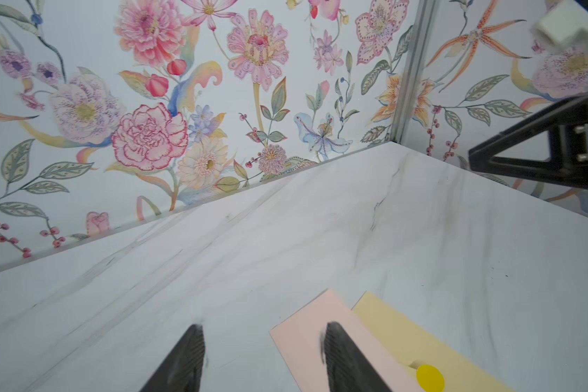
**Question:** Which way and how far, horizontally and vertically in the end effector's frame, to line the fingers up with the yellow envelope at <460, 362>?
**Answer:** 0.227 m to the right, 0.190 m down

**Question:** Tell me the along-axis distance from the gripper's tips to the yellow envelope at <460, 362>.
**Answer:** approximately 0.104 m

